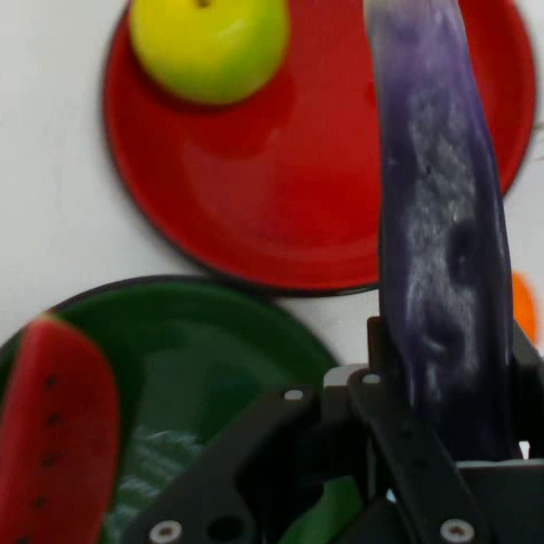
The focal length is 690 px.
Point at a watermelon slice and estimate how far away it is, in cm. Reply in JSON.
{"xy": [44, 445], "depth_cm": 30.8}
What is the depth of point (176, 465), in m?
0.361
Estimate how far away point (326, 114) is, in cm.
40.9
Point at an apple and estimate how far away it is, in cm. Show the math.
Position in the image: (206, 45)
Endpoints: (135, 52), (285, 52)
Size in the image = 285 - 135 = 150 px
Physical size ≈ 8.0 cm
Depth = focal length * physical size / size in the image = 690 * 8.0 / 150 = 36.8 cm
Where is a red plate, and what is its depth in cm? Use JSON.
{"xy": [273, 196], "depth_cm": 39.7}
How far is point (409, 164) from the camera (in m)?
0.169
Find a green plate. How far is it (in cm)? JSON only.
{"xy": [226, 354], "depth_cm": 36.8}
